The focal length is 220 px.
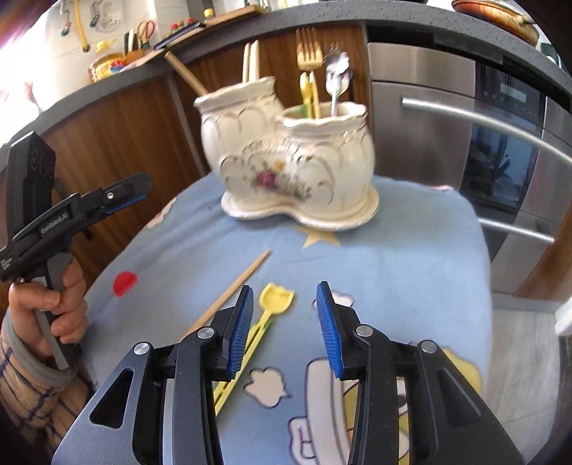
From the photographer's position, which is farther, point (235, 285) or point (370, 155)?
point (235, 285)

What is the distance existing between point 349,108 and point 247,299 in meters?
0.185

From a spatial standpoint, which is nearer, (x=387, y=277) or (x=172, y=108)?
(x=387, y=277)

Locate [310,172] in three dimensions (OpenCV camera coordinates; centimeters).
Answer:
(1.9, -5.1, 17.0)

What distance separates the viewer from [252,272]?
0.203 metres

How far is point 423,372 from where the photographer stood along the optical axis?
0.167 feet

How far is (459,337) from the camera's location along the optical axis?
116 millimetres

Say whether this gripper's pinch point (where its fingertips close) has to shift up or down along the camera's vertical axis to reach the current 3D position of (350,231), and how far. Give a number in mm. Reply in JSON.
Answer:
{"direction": "up", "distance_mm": 41}

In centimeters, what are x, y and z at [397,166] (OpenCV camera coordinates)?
(22.4, -14.1, 39.1)

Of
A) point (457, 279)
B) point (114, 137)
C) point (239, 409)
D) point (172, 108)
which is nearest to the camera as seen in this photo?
point (239, 409)

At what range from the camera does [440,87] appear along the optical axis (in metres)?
0.242

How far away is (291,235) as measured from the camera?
23.1cm

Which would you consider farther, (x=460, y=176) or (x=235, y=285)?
(x=460, y=176)

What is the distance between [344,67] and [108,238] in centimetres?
52.8

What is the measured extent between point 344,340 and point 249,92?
190 mm

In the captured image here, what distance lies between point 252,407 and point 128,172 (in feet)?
1.671

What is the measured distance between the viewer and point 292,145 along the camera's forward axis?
167 mm

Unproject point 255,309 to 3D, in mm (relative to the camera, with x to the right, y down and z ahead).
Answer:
(-26, 60, 173)

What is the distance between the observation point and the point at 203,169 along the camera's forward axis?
60.7 cm

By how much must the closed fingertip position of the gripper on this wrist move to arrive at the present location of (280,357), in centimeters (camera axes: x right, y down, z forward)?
(-0.6, 5.0, 1.1)

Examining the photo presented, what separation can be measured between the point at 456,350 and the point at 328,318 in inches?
4.73

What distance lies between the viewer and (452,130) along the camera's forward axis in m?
0.284

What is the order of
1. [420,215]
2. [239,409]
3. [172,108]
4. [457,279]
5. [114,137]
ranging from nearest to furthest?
[239,409]
[457,279]
[420,215]
[114,137]
[172,108]

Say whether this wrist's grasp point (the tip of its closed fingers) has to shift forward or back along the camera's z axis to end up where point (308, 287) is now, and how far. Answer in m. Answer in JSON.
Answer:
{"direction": "forward", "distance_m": 0.053}

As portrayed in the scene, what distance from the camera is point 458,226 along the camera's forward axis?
19.4cm

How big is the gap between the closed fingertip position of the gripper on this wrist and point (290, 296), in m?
0.045

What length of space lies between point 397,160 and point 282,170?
12.26 inches
